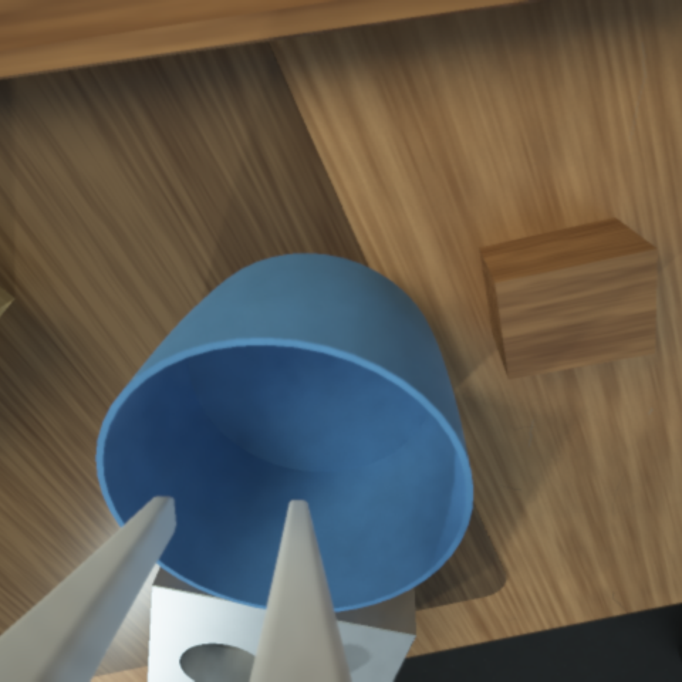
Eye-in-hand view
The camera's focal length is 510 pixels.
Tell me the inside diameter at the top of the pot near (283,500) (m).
0.11 meters
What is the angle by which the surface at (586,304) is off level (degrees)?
0 deg
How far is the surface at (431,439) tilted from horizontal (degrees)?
85 deg
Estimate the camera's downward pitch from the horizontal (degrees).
60 deg
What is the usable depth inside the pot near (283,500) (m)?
0.06 meters
